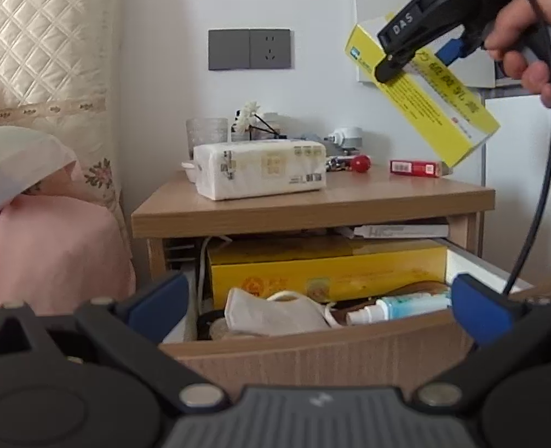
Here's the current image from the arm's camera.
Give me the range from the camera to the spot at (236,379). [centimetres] Around 18.1 cm.
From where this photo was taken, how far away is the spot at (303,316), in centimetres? The depth is 36.8 cm.
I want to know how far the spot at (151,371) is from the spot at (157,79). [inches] Somewhere around 30.3 in.
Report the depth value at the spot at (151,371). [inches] It's roughly 2.8 in from the lens.
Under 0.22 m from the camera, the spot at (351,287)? Nope
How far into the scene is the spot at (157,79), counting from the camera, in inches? Roughly 29.3 in from the viewpoint.
